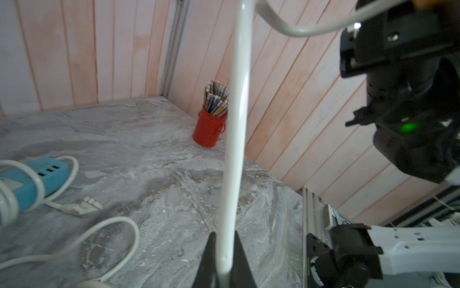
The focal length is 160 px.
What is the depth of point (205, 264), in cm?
6.6
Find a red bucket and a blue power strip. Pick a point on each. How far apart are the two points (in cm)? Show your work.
Red bucket: pixel (209, 127), depth ≈ 52.5 cm
Blue power strip: pixel (51, 169), depth ≈ 26.3 cm
Offset across the image ≈ 25.1 cm
Depth offset = 52.5 - 26.3 = 26.2 cm
Distance = sqrt(offset across the image^2 + depth offset^2) = sqrt(25.1^2 + 26.2^2) = 36.3 cm
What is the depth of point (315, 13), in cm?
47.4
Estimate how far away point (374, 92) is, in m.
0.204
